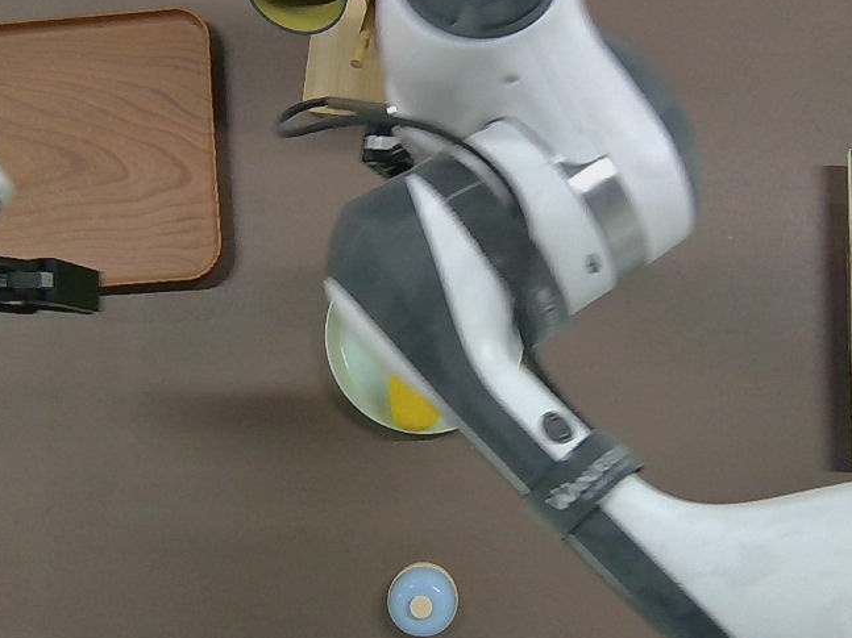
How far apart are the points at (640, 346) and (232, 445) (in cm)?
39.4
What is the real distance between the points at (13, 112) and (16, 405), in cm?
28.1
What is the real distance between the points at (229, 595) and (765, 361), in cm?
54.5
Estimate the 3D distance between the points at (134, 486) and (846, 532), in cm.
67.1
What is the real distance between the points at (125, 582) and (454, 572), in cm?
30.3
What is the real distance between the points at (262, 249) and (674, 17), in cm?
45.9
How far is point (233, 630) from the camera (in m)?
0.826
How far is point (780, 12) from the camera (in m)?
0.883
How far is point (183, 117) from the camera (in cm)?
85.8
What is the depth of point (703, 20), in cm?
88.2
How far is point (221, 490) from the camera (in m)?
0.841
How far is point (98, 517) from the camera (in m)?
0.837
